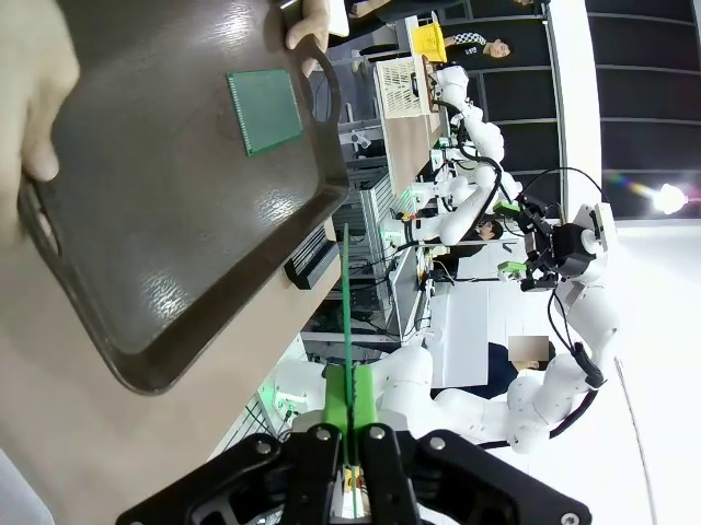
Estimate how far from the lens the spot at pixel (645, 65) is. Roughly is fine.

382 centimetres

Estimate the distance from the camera to the spot at pixel (158, 480). Roughly is fine.

45 centimetres

Which object, the spot at pixel (414, 33) or the spot at pixel (266, 83), has more distance to the camera?

the spot at pixel (414, 33)

Determine whether the spot at pixel (157, 407) is positioned at a distance of less than 60 centimetres from the camera. Yes or no?

yes

